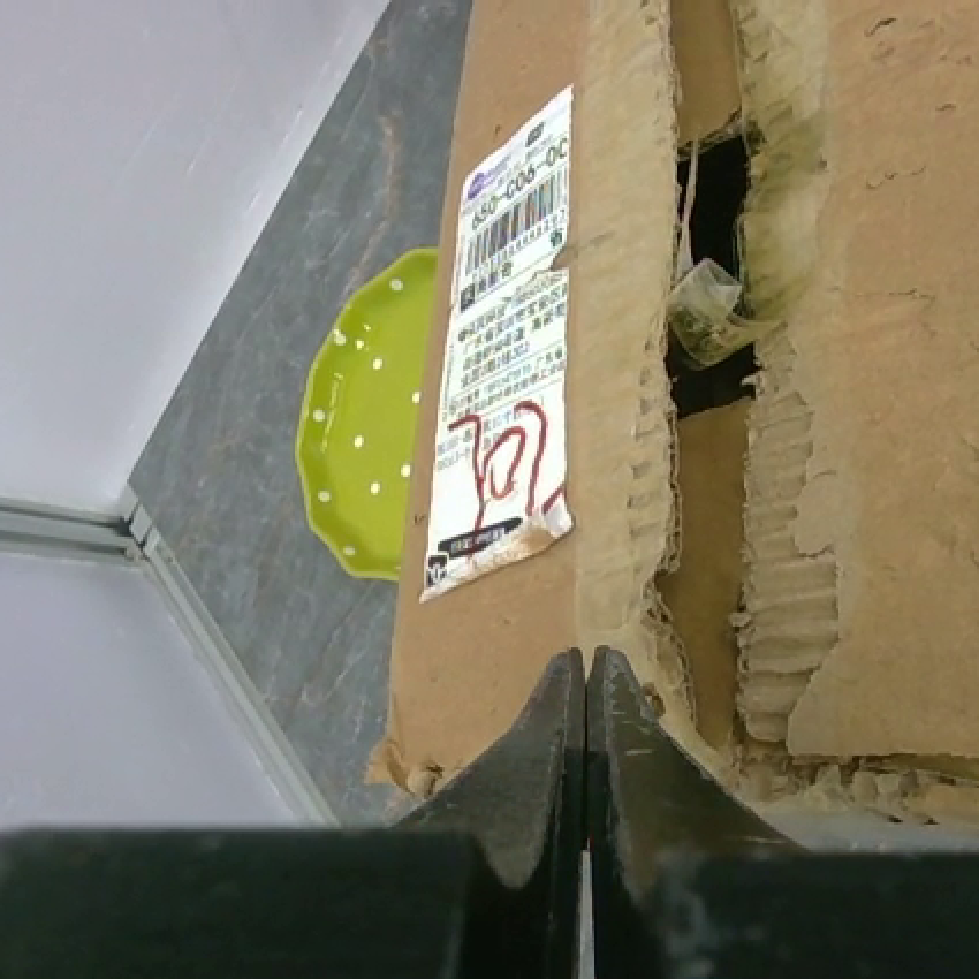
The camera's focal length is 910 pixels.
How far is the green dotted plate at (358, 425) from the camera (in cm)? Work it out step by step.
Physical span ≈ 17.1 cm
Edges: (340, 560), (375, 277)
Span in pixels = √((375 − 340)² + (560 − 277)²) = 285 px
Depth = focal length × physical span ÷ span in pixels = 910 × 17.1 ÷ 285 = 54.6 cm
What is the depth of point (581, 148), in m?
0.215
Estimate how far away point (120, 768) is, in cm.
57.3
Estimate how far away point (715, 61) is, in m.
0.218
